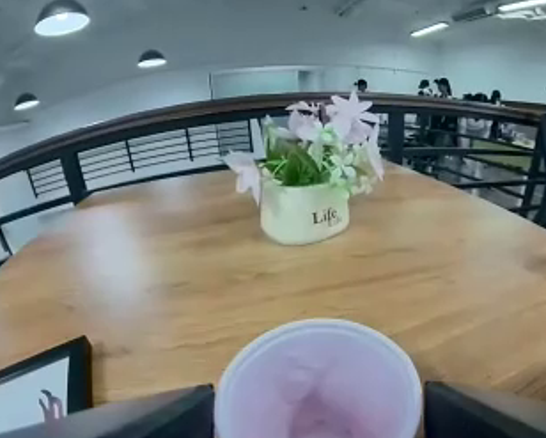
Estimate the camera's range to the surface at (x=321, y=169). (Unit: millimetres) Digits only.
300
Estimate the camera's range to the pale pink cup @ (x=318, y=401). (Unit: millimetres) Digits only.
92
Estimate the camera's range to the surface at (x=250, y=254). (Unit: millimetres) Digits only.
346
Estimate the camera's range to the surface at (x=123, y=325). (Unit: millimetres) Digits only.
242
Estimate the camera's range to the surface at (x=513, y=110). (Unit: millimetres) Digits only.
1020
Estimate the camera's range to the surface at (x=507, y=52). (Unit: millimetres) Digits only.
3772
